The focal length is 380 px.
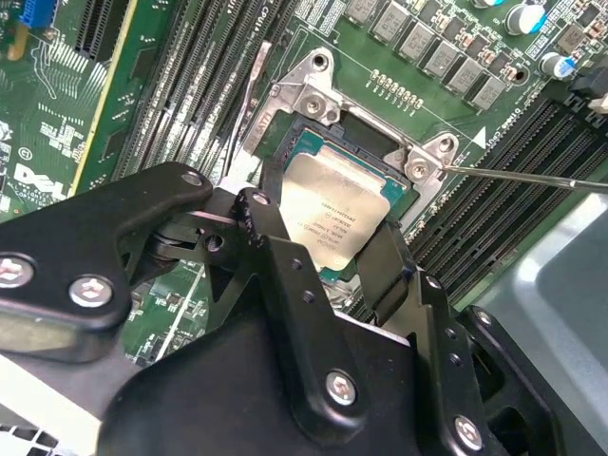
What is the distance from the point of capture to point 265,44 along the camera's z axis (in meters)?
0.128

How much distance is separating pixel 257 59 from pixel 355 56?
0.034 meters

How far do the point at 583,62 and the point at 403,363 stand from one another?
124 mm

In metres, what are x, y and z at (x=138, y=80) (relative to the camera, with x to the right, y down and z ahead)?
(-0.054, -0.048, 0.123)

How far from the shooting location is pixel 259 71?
5.22 inches

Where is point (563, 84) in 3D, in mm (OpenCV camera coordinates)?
(90, -49, 128)

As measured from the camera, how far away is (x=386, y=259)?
0.446ft

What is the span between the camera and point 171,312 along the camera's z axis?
191 millimetres

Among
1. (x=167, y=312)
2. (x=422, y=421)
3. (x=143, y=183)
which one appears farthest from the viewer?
(x=167, y=312)

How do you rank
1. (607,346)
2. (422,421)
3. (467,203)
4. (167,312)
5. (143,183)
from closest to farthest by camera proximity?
(422,421)
(143,183)
(607,346)
(467,203)
(167,312)

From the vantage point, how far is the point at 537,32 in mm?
125

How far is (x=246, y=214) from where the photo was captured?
0.103 meters

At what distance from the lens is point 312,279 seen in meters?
0.084

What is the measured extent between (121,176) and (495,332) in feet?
0.476

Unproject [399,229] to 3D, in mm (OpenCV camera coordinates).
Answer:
(37, 1, 145)

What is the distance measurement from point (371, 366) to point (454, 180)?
0.324 ft

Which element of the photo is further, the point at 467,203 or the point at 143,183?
the point at 467,203

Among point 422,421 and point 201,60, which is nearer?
point 422,421

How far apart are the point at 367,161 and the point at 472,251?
2.64 inches

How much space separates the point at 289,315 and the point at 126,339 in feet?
0.543

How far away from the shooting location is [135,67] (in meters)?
0.115

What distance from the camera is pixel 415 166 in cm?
14.2
